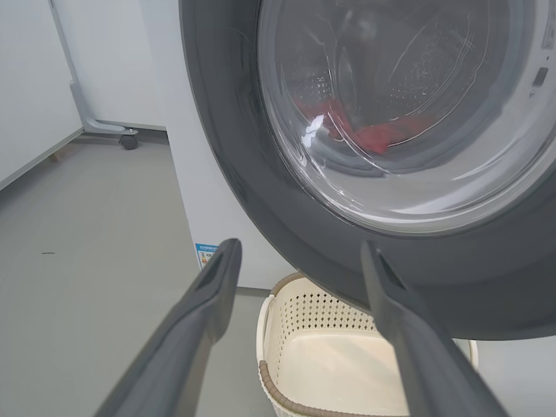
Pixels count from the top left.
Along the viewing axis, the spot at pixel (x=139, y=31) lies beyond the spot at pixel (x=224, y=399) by 51.9 centimeters.
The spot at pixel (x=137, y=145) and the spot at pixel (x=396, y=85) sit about 110.0 centimeters from each other.
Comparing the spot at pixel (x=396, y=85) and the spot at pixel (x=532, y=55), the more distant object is the spot at pixel (x=396, y=85).
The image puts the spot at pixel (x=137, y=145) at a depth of 124.5 centimeters.
